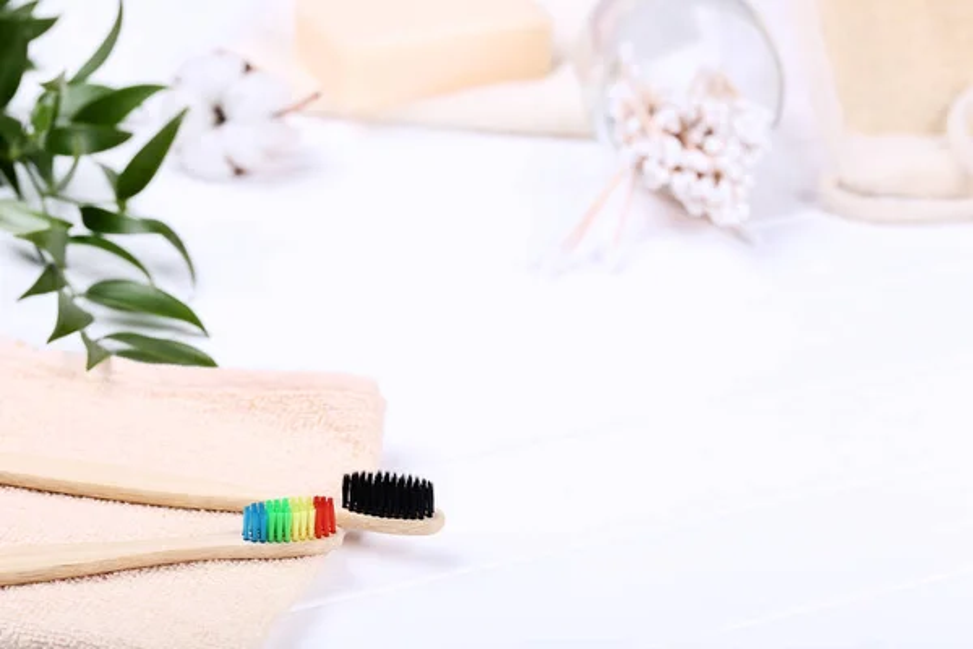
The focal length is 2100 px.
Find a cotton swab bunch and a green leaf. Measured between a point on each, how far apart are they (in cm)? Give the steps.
Cotton swab bunch: at (693, 143), depth ≈ 75.5 cm
Green leaf: at (141, 300), depth ≈ 68.2 cm
Offset across the image ≈ 19.5 cm
Depth offset = 75.5 − 68.2 = 7.3 cm
Straight-line distance = √(offset across the image² + depth offset²) = √(19.5² + 7.3²) = 20.8 cm
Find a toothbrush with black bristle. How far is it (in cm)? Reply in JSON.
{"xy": [388, 503], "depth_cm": 58.3}
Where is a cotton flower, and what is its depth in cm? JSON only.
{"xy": [231, 117], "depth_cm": 80.6}
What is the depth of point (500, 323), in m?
0.714
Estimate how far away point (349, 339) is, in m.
0.701
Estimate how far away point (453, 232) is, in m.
0.779
